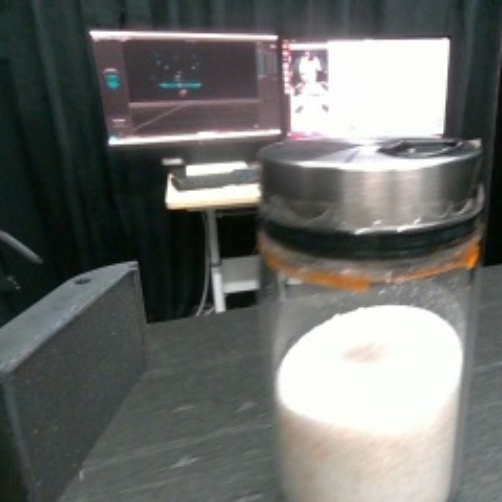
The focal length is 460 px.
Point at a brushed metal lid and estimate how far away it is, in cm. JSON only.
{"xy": [344, 185], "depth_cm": 9.7}
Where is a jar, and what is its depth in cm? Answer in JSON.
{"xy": [371, 208], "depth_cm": 9.7}
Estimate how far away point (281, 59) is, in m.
1.790
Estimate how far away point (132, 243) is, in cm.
199.4
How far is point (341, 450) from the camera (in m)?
0.121
